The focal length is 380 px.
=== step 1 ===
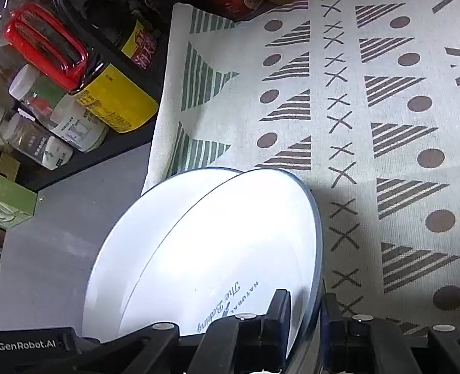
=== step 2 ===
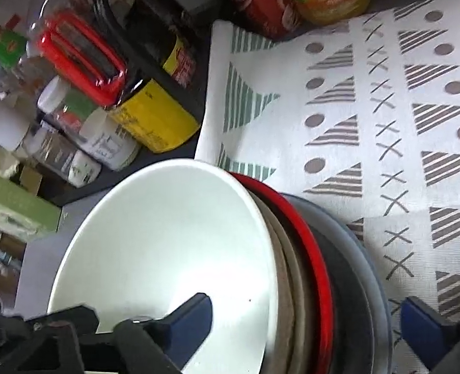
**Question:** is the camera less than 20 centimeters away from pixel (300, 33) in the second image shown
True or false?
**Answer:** false

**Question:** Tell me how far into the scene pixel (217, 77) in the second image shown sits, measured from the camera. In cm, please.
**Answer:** 33.5

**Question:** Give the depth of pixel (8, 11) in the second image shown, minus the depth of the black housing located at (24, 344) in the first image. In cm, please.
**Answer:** 26.2

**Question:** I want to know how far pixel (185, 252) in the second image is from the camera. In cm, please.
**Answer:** 20.1

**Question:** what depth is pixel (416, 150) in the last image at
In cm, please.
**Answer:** 24.7

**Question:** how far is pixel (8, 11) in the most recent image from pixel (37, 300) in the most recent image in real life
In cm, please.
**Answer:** 39.7

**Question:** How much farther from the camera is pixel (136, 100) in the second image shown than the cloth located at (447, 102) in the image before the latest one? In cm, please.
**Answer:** 9.3

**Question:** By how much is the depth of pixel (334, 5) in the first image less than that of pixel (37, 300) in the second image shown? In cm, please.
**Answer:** 14.0

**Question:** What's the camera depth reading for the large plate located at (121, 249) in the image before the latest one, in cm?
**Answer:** 25.6

